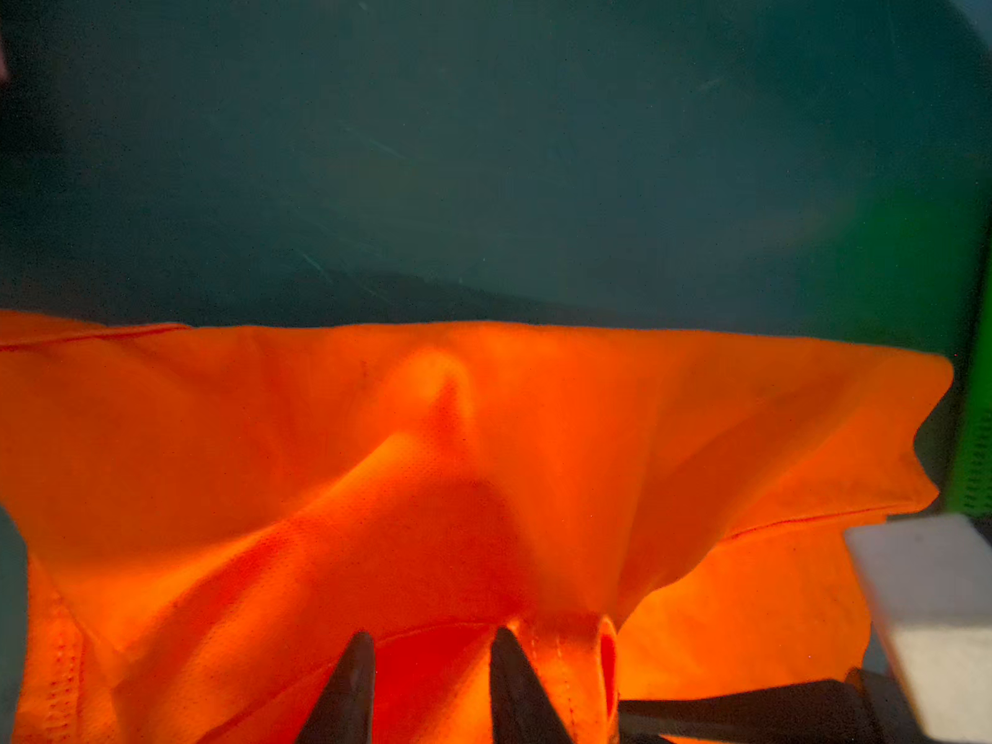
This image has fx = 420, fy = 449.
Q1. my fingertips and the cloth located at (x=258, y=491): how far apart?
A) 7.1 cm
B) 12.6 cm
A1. A)

